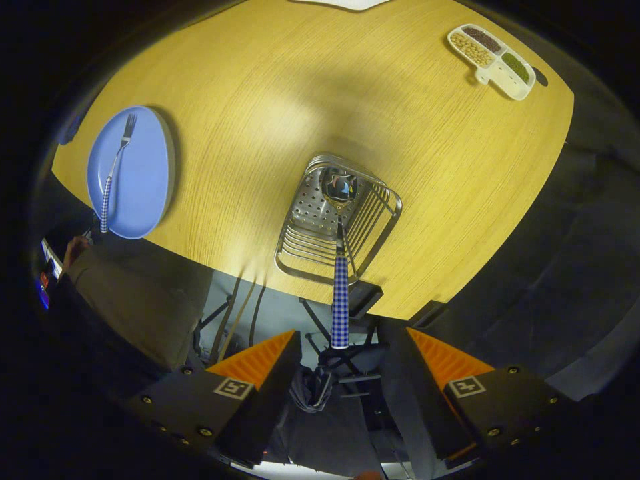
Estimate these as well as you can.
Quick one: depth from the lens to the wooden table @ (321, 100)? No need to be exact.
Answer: ~7 inches
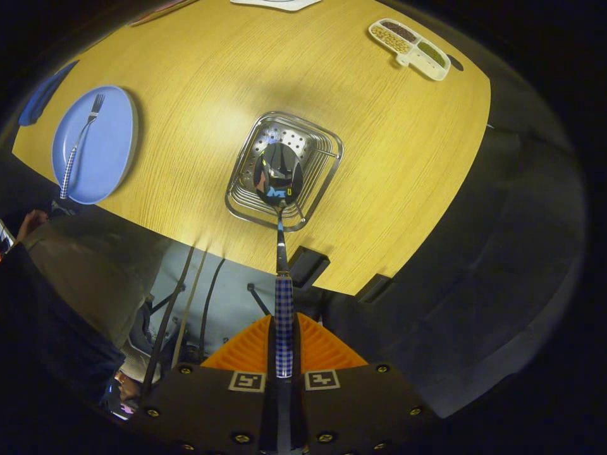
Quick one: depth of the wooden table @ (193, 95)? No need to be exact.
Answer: ~7 inches
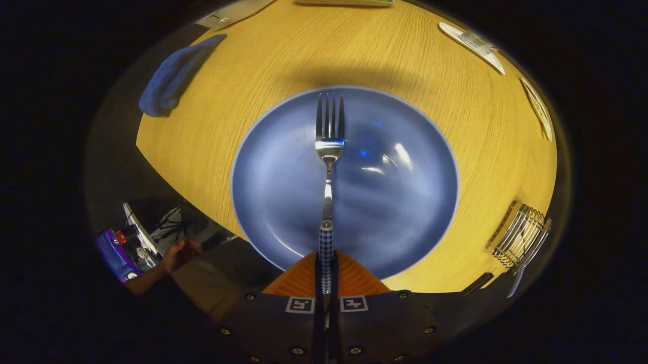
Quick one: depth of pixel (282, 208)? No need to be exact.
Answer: ~7 inches
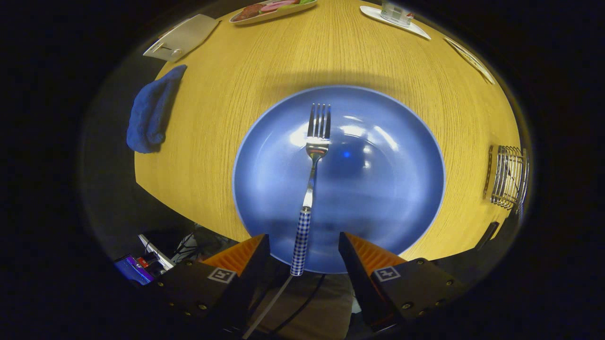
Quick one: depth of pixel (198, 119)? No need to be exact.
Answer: ~7 inches
